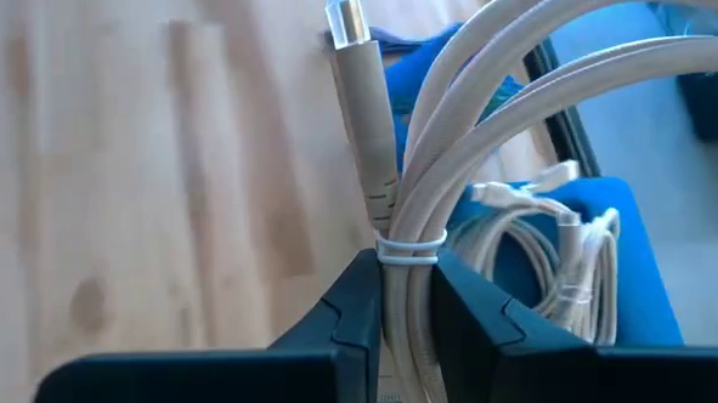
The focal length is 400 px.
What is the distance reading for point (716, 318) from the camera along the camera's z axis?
1.835 m

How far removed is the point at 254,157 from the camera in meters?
0.321

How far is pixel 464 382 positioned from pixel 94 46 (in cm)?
34.6

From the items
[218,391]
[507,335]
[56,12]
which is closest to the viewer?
[218,391]

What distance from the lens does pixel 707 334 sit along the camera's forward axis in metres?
1.777

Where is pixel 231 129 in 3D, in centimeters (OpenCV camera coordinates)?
(-10.3, -5.8, 32.0)

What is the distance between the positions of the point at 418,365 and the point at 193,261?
0.228 meters

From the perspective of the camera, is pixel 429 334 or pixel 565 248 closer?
pixel 429 334

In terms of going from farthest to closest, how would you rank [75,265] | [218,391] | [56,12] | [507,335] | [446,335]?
[56,12] → [75,265] → [446,335] → [507,335] → [218,391]

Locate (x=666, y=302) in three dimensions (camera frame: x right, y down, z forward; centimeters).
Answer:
(29.7, 9.8, 36.9)

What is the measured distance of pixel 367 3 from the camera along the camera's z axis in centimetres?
41.5

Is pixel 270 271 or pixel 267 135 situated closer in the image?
pixel 270 271

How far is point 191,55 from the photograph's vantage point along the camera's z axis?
0.324 m

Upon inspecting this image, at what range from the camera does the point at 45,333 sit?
24.0 cm

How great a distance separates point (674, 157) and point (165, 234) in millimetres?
2619

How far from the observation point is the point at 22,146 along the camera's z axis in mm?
262

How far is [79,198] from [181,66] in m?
0.126

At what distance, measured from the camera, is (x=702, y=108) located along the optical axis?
86.03 inches

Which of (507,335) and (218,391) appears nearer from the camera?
(218,391)

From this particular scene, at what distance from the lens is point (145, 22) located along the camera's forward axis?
1.039 feet

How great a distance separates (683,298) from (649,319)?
1912mm

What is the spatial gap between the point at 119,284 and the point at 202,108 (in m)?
0.143

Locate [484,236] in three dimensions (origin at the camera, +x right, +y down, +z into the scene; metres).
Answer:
(0.099, 0.027, 0.311)
